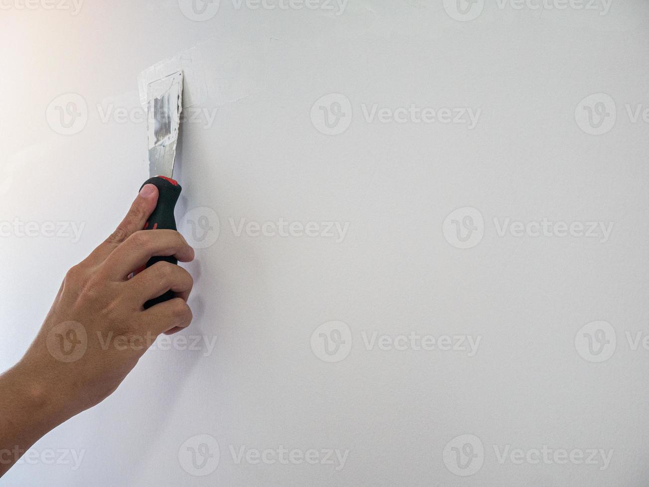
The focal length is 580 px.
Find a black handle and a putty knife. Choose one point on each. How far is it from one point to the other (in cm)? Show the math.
Black handle: pixel (163, 222), depth ≈ 48.0 cm
Putty knife: pixel (163, 157), depth ≈ 51.4 cm
Difference across the image ≈ 6.0 cm
Depth difference = 51.4 − 48.0 = 3.4 cm
Distance = √(difference across the image² + depth difference²) = √(6.0² + 3.4²) = 6.9 cm
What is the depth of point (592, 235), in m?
0.425
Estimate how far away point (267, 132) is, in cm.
49.3
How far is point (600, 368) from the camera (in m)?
0.420
